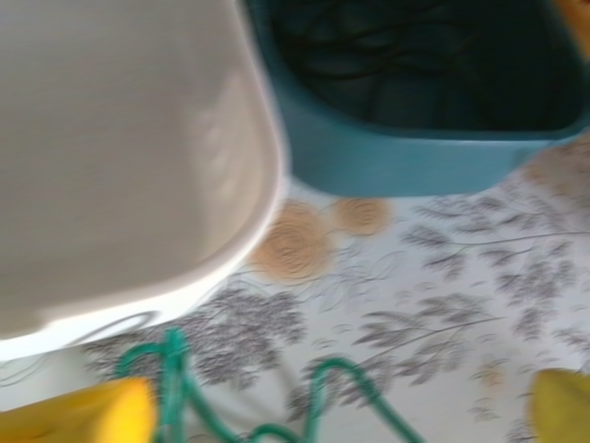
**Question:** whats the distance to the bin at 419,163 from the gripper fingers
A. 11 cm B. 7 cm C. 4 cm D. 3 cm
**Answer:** A

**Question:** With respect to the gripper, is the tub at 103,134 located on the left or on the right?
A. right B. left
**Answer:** B

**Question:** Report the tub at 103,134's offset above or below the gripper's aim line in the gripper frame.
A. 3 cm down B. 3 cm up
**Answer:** B

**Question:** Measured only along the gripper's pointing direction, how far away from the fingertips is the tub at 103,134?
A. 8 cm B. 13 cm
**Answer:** B

